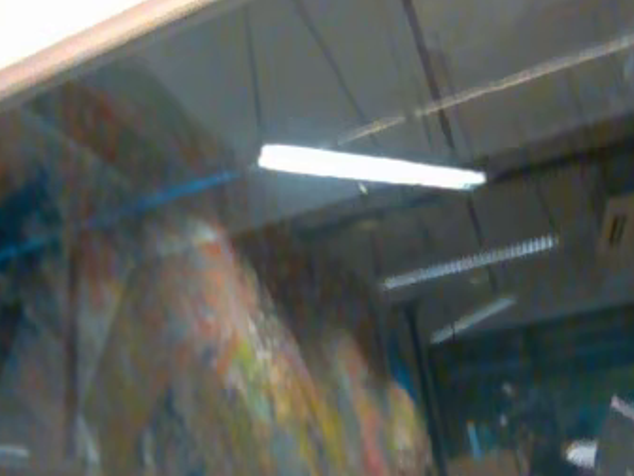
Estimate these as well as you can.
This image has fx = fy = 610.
| the point at 212,80 camera depth | 43.7 in |
| the point at 204,293 camera depth | 42.3 in |
| the point at 185,331 camera depth | 42.1 in |
| the point at 38,393 camera depth | 43.8 in |
| the point at 631,271 camera depth | 32.8 in |
